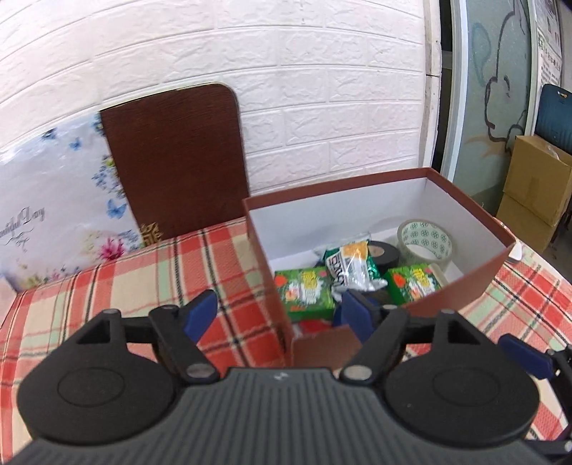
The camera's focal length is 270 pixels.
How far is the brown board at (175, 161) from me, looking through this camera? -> roughly 38.7 centimetres
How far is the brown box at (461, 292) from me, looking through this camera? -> roughly 22.2 centimetres
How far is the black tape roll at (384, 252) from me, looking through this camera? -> roughly 32.2 centimetres
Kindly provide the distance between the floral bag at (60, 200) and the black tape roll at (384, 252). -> roughly 49.6 centimetres
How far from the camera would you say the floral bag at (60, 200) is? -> roughly 32.6 centimetres
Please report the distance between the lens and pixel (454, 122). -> roughly 58.6 centimetres
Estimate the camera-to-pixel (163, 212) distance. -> roughly 41.9 centimetres
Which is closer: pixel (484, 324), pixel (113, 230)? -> pixel (484, 324)
